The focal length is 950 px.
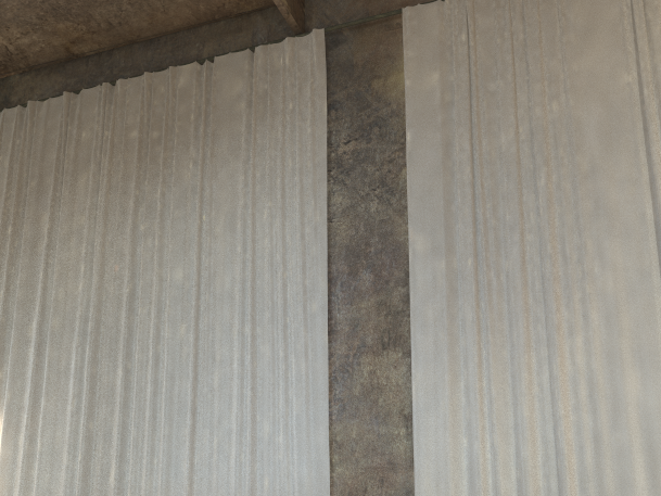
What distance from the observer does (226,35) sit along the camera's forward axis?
12.8m

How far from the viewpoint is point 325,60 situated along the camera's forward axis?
464 inches

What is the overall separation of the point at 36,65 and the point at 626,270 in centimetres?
866

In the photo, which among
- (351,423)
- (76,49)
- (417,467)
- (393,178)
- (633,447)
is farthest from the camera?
(76,49)

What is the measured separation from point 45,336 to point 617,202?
6821 mm

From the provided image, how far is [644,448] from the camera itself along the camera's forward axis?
27.9ft

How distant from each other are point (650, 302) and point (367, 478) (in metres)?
3.29

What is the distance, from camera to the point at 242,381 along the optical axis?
10355mm

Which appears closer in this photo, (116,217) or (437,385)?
(437,385)

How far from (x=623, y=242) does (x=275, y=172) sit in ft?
13.5

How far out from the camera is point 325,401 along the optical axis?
9.91 metres

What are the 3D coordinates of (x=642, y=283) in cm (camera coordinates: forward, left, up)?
(916, -302, -34)

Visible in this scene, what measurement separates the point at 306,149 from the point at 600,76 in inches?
133

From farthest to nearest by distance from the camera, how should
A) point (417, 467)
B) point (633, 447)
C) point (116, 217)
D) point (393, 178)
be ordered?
point (116, 217) > point (393, 178) > point (417, 467) > point (633, 447)

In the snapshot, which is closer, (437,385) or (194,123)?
(437,385)

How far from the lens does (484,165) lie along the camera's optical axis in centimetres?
1039

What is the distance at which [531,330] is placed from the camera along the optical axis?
9442 mm

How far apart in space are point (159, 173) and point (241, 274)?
77.4 inches

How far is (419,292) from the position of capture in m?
10.0

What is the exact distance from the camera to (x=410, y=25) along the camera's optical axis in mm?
11511

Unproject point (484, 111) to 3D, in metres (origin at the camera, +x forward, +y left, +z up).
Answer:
(10.65, -1.69, 1.47)

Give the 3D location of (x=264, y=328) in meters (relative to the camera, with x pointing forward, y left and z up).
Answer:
(10.54, 0.73, -0.89)
